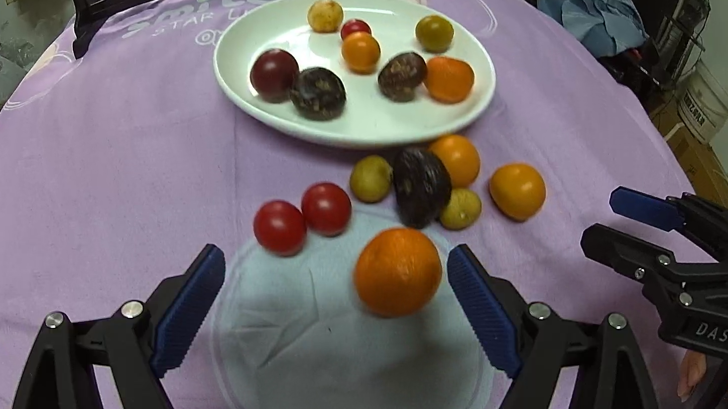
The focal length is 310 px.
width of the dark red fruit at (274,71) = 3.4 cm
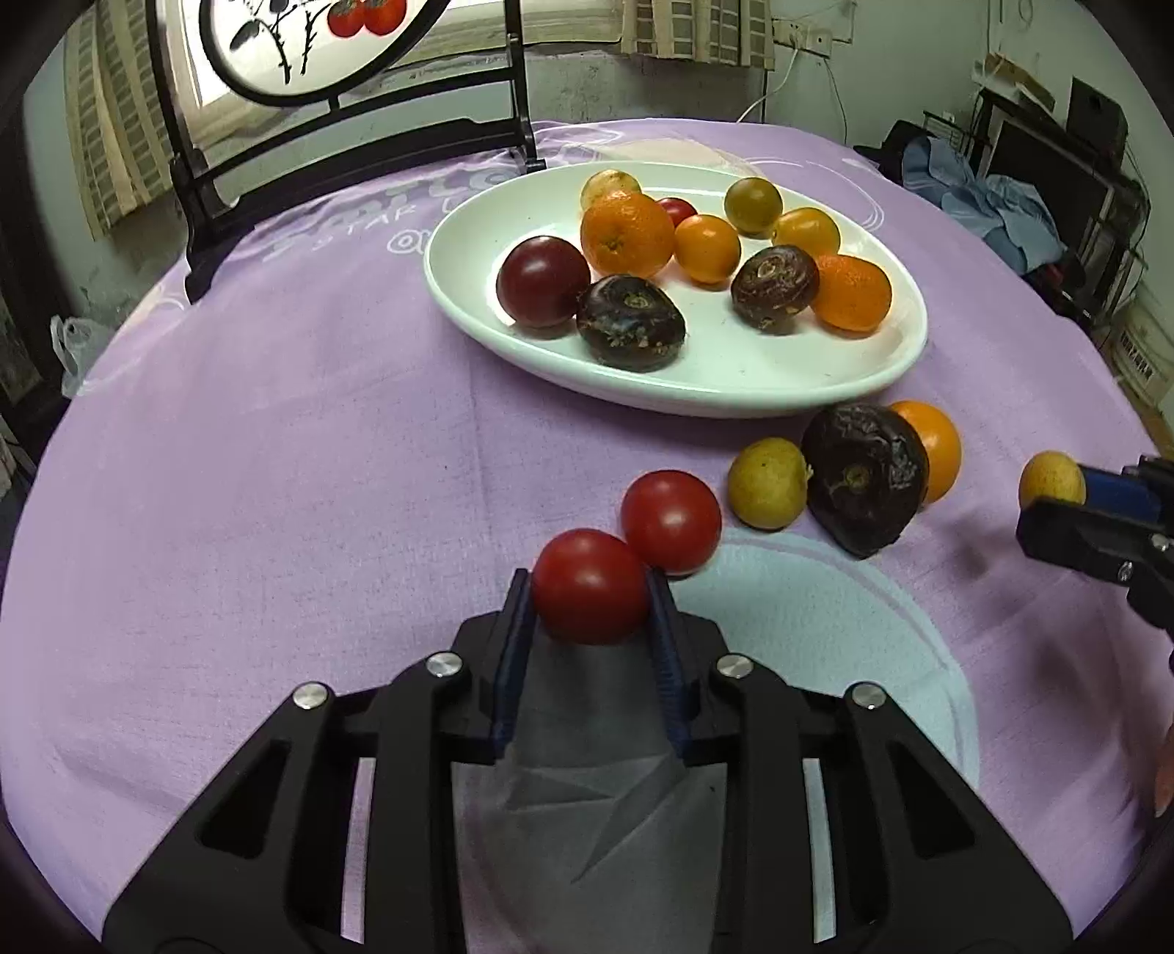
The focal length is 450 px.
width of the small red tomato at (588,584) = 2.8 cm
